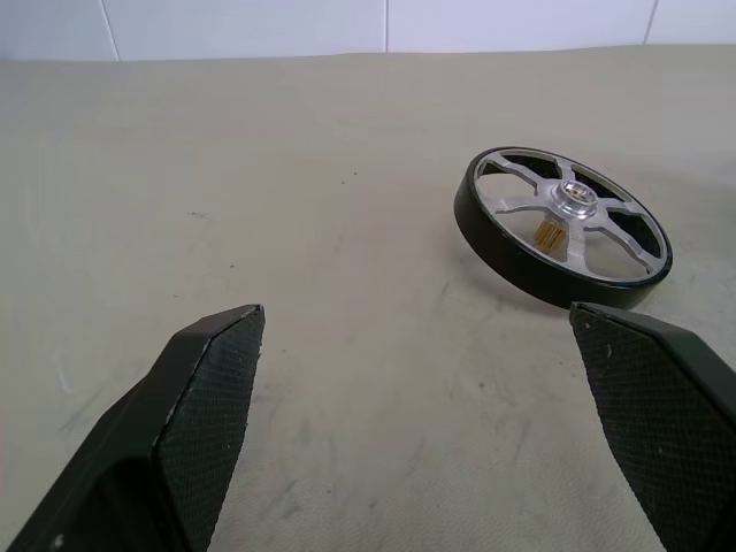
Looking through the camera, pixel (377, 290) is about 17.7 cm away.
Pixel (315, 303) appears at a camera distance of 17.0 cm.
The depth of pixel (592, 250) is 19.9 cm.
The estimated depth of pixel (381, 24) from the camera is 53.1 cm.
